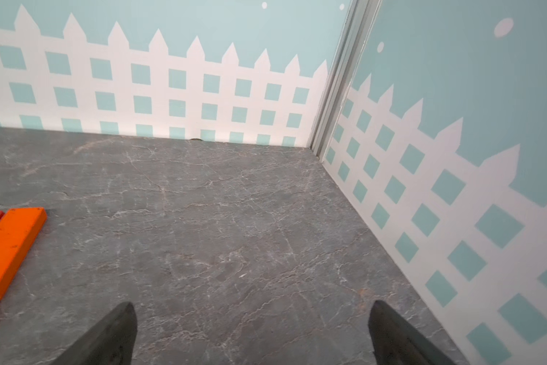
The gap from the gripper tips to the orange column at 4,250 is around 9.4 inches.
